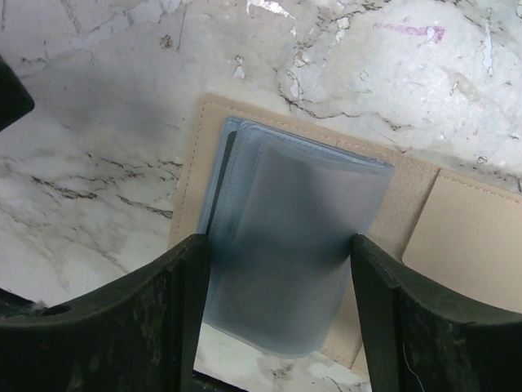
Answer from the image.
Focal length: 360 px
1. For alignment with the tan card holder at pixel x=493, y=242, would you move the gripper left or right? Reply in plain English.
Hmm, right.
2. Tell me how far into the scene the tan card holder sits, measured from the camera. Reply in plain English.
Roughly 15.6 centimetres.
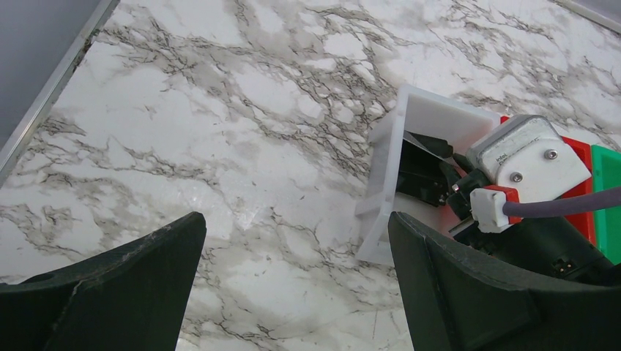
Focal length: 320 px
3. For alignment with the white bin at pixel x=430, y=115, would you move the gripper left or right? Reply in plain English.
Hmm, right.
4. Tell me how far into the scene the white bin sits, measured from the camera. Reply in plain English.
Roughly 35.0 centimetres.
